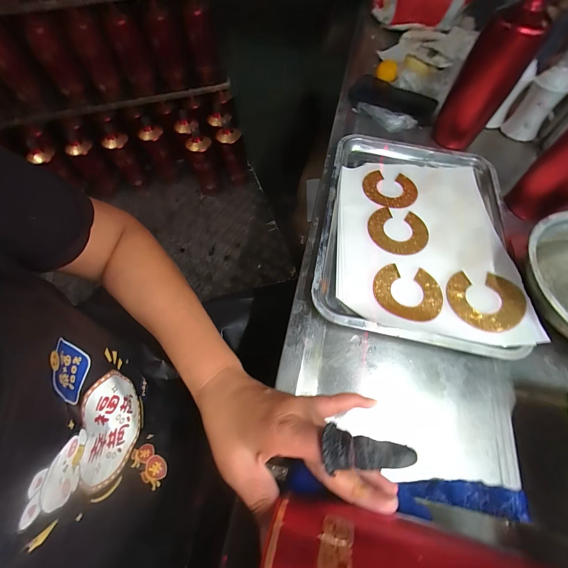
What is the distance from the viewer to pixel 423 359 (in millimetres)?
312

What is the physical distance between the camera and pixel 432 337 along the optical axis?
1.000 ft

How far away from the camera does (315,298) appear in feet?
1.05

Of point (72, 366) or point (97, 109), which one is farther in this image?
point (97, 109)

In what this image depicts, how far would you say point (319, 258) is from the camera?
13.63 inches

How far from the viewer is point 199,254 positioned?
2.676 feet

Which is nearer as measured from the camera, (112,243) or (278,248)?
(112,243)

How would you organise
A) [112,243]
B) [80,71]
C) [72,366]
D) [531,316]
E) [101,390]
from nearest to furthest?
1. [72,366]
2. [101,390]
3. [112,243]
4. [531,316]
5. [80,71]

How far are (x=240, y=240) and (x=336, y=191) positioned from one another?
17.95 inches

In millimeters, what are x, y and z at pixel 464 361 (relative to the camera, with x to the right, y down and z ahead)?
(207, 88, 314)

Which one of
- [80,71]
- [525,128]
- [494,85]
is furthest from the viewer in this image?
[80,71]

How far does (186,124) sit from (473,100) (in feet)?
2.53

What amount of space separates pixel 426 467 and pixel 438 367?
0.10 meters

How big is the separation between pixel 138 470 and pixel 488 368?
0.37 meters

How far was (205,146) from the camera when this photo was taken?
0.82 metres

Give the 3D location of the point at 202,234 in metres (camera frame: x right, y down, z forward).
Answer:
(-0.250, -0.154, 0.845)

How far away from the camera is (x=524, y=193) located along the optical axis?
414mm

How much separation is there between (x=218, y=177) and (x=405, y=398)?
82.9 centimetres

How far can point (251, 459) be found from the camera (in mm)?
200

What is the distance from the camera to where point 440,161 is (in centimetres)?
46.7

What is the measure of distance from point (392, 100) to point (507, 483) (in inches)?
24.80

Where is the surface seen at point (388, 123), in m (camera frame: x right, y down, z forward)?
(0.197, -0.303, 0.520)

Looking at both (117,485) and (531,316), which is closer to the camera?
(117,485)
